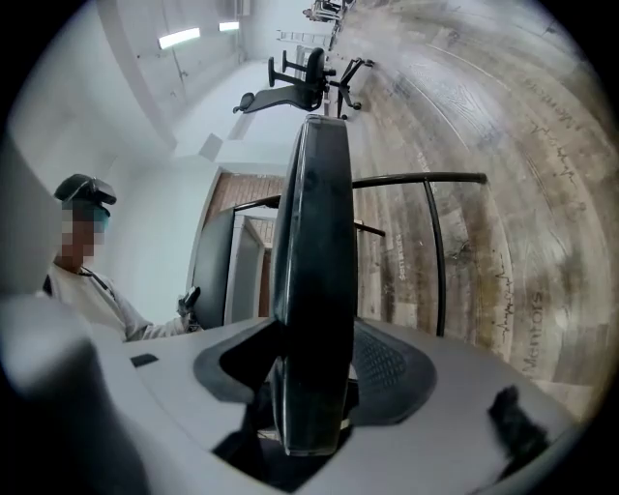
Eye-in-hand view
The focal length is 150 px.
(1) If I'm looking through this camera, how far away is pixel x=264, y=277?
Solution: 1.399 m
(2) I'm wondering how far pixel x=348, y=291 is from pixel x=221, y=183.
Solution: 2.125 m
(3) Measured from the camera, is pixel x=366, y=192 farther than pixel x=221, y=183?
Solution: No
